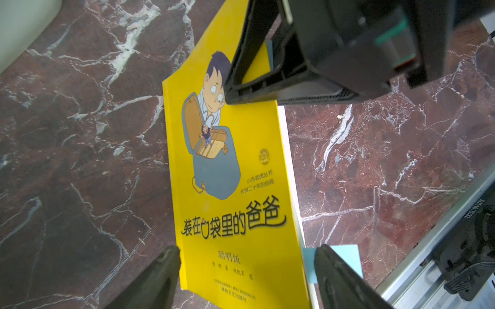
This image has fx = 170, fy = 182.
| fingertip approach offset of the book near <227, 165> (cm) | 5 |
| Up/down to aim the gripper at the book near <227, 165> (camera frame) | up |
| the book near <227, 165> side relative to gripper (left/right) | left |
